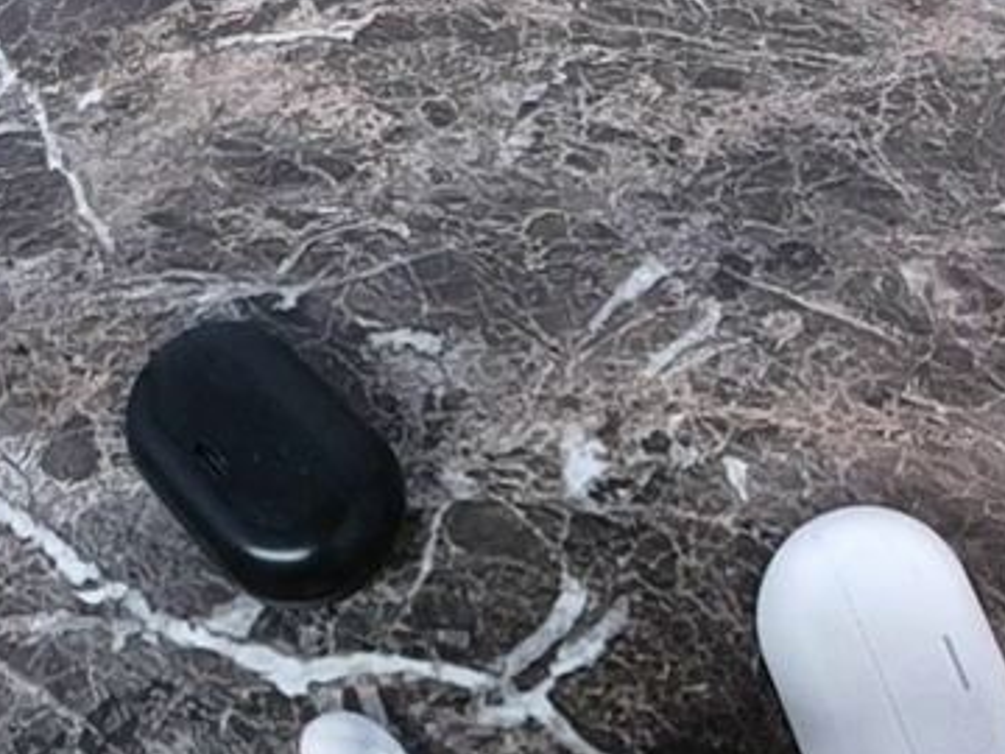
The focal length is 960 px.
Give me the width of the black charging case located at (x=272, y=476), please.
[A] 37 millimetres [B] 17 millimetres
[A]

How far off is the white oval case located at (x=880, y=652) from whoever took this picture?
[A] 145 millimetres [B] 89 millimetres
[A]

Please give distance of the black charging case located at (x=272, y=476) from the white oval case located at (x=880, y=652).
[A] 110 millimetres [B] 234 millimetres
[A]

